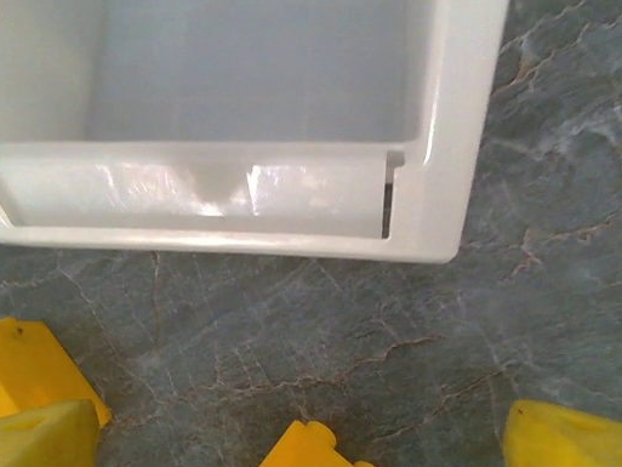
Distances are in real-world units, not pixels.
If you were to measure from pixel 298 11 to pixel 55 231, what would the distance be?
0.096 meters

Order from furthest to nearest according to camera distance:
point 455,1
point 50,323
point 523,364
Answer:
point 50,323 > point 523,364 > point 455,1

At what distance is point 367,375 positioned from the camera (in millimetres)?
129

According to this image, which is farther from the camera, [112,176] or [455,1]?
[112,176]

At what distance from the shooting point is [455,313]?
12.9 centimetres

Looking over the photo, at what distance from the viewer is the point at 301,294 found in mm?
136

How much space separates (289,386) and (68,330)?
7.1 centimetres

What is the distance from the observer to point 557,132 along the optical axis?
0.133 meters

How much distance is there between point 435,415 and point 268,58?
0.375 ft

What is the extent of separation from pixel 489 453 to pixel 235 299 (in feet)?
0.261

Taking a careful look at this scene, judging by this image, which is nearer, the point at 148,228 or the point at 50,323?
the point at 148,228

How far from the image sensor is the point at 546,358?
123 mm

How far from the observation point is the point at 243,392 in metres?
0.133

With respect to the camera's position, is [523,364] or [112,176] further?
[523,364]

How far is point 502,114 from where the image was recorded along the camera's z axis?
0.448 ft

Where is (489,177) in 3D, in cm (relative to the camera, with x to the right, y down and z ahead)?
(5.0, -1.6, 13.4)

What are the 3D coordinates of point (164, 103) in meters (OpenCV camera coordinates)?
(-0.046, -0.041, 0.149)

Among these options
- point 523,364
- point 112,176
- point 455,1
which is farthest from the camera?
point 523,364

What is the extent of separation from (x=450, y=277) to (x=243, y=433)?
7.2cm

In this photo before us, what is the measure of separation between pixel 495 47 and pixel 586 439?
62 millimetres

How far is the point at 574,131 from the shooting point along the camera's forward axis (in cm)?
13.3

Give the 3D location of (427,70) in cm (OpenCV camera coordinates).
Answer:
(1.9, -2.7, 8.0)

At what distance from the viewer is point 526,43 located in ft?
0.457
